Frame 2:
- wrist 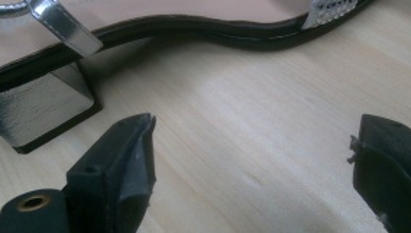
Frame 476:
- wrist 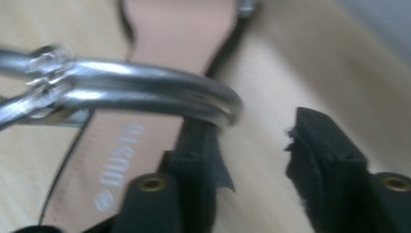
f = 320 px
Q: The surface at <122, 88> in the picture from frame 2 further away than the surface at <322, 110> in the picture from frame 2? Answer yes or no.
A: Yes
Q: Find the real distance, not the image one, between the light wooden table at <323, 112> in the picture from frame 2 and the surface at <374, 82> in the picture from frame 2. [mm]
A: 31
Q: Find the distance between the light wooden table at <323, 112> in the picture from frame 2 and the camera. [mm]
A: 144
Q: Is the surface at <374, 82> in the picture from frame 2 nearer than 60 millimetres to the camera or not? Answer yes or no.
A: No
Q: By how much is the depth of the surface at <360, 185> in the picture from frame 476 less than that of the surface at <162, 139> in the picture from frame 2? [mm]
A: 80
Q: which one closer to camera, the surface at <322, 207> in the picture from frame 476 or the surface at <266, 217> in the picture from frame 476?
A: surface at <322, 207> in the picture from frame 476
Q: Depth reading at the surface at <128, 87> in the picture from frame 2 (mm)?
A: 174
